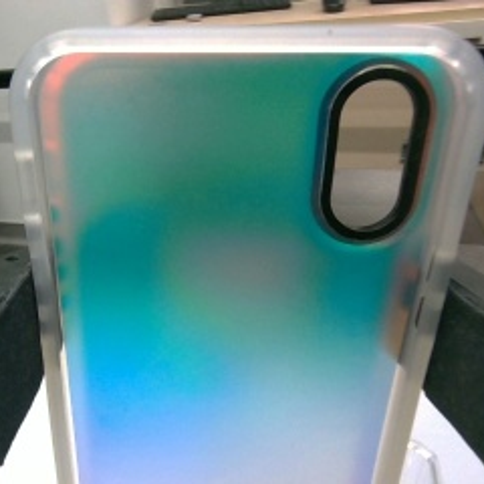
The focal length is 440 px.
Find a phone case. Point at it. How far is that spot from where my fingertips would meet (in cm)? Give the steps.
Where the fingertips would meet: at (216, 274), depth ≈ 11.2 cm
Phone case: at (228, 307), depth ≈ 8.2 cm
Forward = object depth - fingertip depth = 8.2 - 11.2 = -3.0 cm
Right of the fingertips ≈ 0.0 cm
Down from the fingertips ≈ 0.4 cm
Straight-line distance = sqrt(forward^2 + right^2 + down^2) = sqrt((-3.0)^2 + 0.0^2 + 0.4^2) = 3.0 cm
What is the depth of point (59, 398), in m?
0.090
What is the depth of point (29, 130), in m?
0.071
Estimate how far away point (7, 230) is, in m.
1.782
